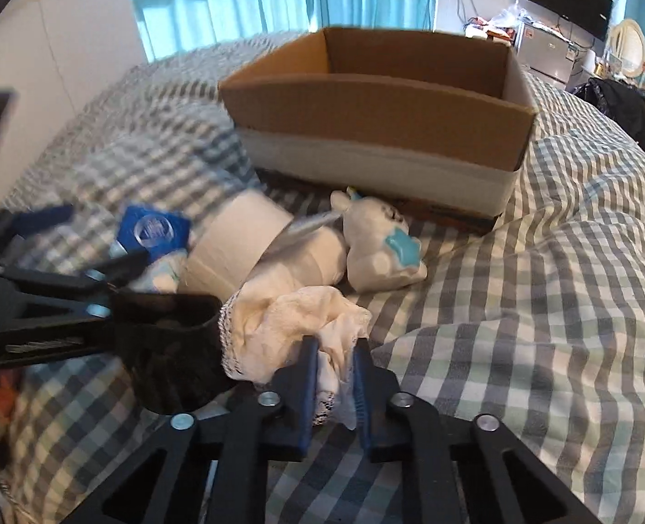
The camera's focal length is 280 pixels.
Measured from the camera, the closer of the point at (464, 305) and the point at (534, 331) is the point at (534, 331).
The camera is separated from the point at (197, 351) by 10.7 centimeters.
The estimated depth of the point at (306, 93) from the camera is 15.3 centimeters.
